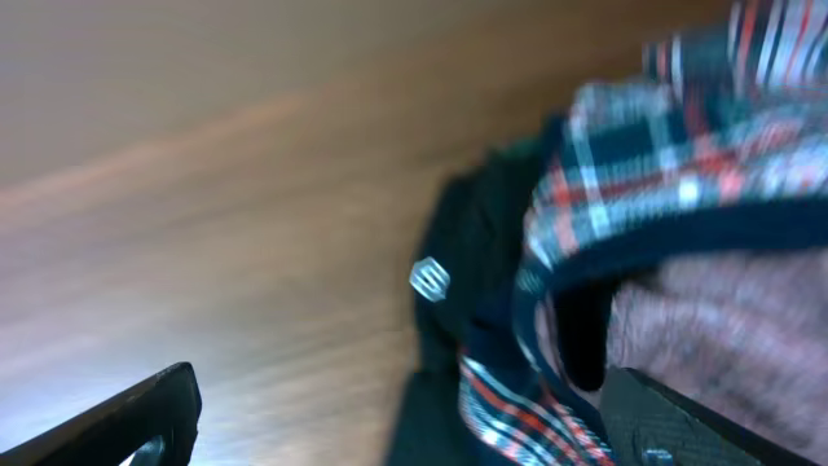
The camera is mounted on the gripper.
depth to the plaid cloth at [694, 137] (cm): 15.3
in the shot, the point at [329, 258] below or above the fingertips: above
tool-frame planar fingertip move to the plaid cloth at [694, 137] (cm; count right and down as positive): (10.4, -3.9)
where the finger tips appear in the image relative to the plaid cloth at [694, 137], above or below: below
